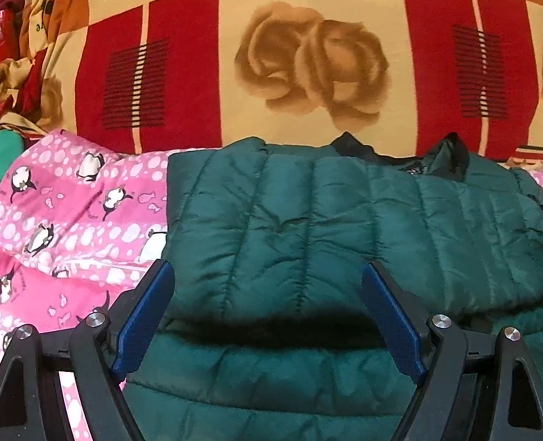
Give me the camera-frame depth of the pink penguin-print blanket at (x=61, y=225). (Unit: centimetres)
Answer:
Seen from the camera, the pink penguin-print blanket at (x=61, y=225) lies at a depth of 27.1 cm.
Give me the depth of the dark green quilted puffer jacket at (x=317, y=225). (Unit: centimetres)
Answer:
Seen from the camera, the dark green quilted puffer jacket at (x=317, y=225) lies at a depth of 20.0 cm.
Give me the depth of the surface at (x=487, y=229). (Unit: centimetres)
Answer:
Seen from the camera, the surface at (x=487, y=229) lies at a depth of 20.5 cm.
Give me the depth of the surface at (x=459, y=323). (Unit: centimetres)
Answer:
Seen from the camera, the surface at (x=459, y=323) lies at a depth of 15.7 cm.
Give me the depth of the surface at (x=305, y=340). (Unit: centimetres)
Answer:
Seen from the camera, the surface at (x=305, y=340) lies at a depth of 16.4 cm.
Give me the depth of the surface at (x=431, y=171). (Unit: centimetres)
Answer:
Seen from the camera, the surface at (x=431, y=171) lies at a depth of 27.8 cm.
